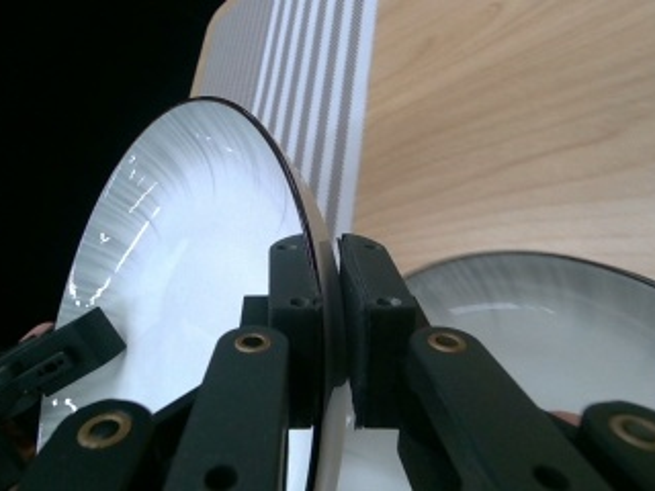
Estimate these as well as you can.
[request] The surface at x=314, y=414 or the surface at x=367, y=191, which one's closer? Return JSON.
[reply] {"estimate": "surface at x=314, y=414"}
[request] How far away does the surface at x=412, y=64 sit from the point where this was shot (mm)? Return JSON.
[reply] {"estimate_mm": 281}
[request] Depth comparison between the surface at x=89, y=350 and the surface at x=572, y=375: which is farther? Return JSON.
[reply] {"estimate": "surface at x=89, y=350"}
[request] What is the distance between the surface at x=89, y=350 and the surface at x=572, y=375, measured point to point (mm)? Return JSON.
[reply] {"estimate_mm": 183}
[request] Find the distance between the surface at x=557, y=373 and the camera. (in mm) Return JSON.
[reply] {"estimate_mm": 152}
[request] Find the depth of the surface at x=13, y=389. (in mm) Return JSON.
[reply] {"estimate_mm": 173}
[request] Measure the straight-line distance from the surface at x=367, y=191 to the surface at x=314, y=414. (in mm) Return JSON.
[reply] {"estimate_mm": 213}
